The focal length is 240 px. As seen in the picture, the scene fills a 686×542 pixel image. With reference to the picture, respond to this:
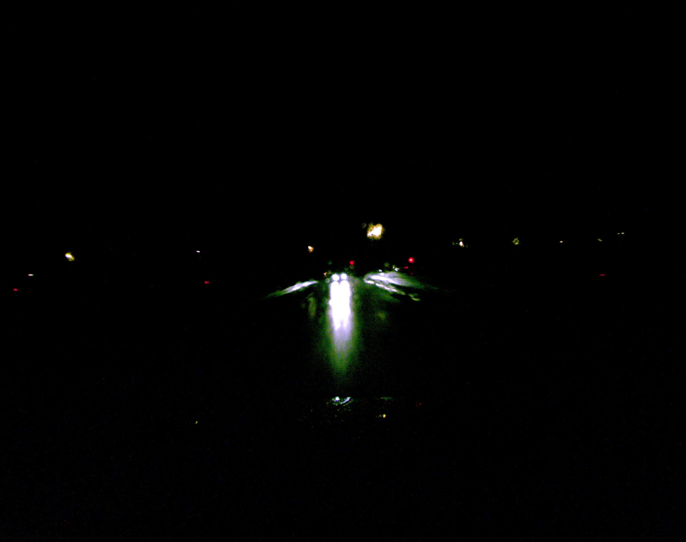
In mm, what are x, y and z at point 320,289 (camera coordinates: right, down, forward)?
(-2360, 1542, 23416)

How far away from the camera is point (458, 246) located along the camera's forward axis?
2382 inches

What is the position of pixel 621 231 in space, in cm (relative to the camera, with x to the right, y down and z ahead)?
(2817, -425, 2453)

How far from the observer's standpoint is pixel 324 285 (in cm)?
2984

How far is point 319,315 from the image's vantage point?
9229 mm

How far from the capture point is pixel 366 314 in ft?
29.9

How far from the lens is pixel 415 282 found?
40.4ft

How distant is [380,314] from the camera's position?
8920 millimetres

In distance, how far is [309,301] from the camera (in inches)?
560

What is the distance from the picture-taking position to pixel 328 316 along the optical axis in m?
8.93

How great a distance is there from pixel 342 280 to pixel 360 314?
28855mm

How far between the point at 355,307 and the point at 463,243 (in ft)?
194

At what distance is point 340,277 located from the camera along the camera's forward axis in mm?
38119

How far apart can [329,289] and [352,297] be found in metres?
8.03

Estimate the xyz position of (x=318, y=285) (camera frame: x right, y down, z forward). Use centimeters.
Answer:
(-315, 142, 2970)
